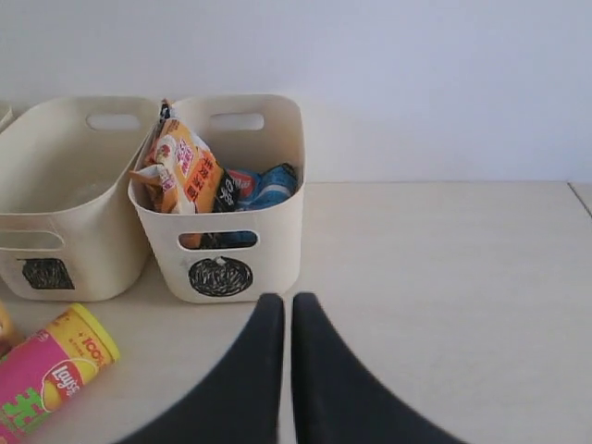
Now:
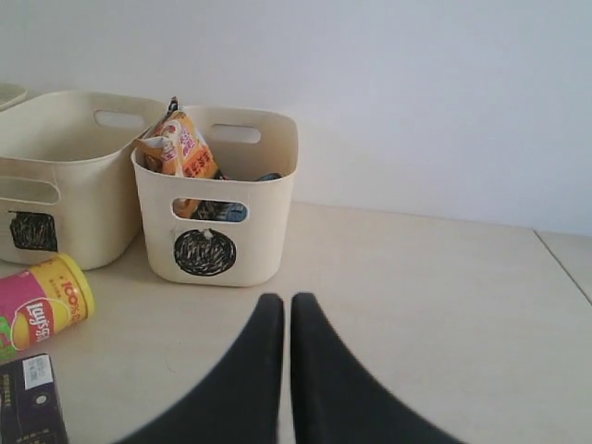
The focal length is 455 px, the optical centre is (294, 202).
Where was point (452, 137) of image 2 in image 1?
[475, 99]
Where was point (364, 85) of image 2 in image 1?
[372, 55]
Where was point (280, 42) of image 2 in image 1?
[271, 19]
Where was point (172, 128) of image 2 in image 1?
[166, 148]
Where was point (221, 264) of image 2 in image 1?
[239, 284]
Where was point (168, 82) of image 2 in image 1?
[156, 78]
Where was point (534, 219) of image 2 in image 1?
[569, 172]
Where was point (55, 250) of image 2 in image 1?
[72, 287]
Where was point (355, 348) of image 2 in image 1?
[385, 361]
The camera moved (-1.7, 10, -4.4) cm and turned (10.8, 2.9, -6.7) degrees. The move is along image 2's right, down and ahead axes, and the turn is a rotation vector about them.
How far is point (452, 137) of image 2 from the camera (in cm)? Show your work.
Match in image 1: (475, 99)
Lens distortion: small
With the camera's turn undone = (475, 99) rotated by (-10.8, -2.9, 6.7) degrees = (451, 207)
Disparity in y = 207 − 137 = 70 px
Pixels from centre = 207 − 202 = 5 px
Depth = (focal length × move down − pixels from centre × move ahead) / disparity = (455 × 10 − 5 × (-4.4)) / 70 = (4550 − (-22)) / 70 = 4572 / 70 = 65.3 cm
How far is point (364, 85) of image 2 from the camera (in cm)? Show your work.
Match in image 1: (372, 55)
Lens distortion: small
With the camera's turn undone = (372, 55) rotated by (-10.8, -2.9, 6.7) degrees = (357, 154)
Disparity in y = 154 − 85 = 69 px
Pixels from centre = 154 − 202 = -48 px
Depth = (focal length × move down − pixels from centre × move ahead) / disparity = (455 × 10 − (-48) × (-4.4)) / 69 = (4550 − 211.2) / 69 = 4338.8 / 69 = 62.9 cm
